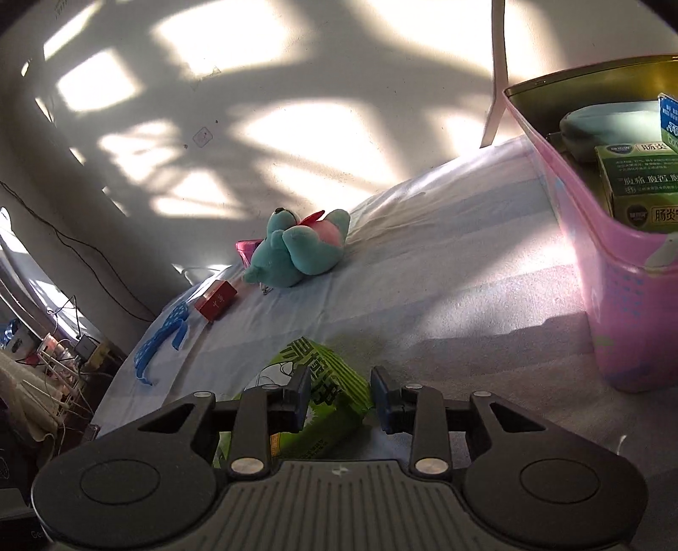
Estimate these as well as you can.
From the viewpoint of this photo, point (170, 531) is 34 mm away.
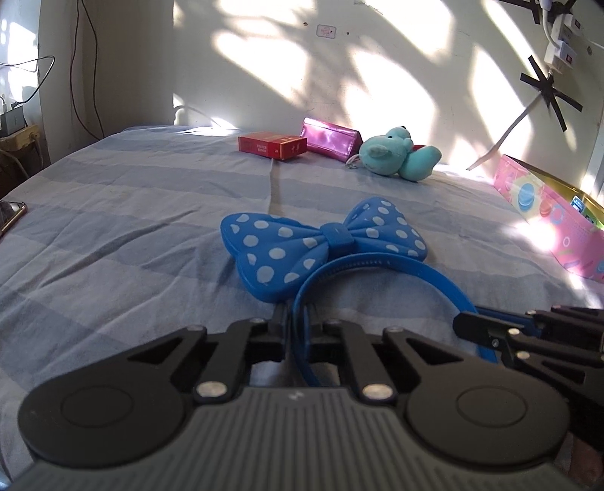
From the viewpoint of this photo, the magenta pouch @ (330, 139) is 407 mm away.
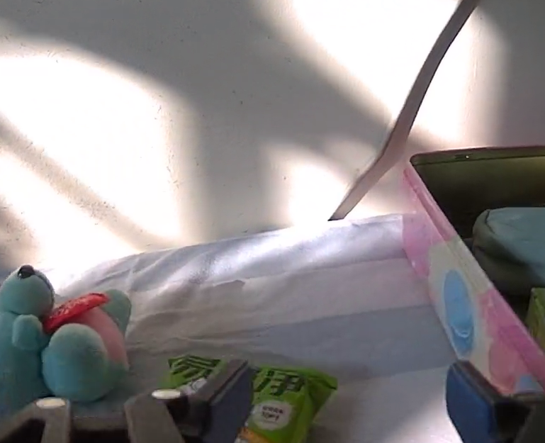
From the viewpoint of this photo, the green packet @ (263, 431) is 216 mm away.
